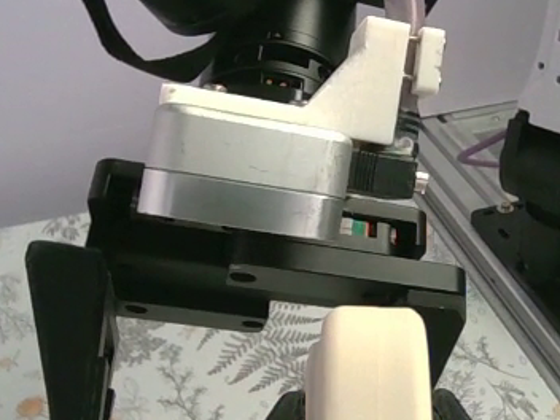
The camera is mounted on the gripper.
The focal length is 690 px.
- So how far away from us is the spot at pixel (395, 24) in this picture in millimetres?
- About 153 mm.
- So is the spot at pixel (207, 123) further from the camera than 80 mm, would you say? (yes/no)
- Yes.
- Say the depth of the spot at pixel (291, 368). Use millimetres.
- About 523 mm.
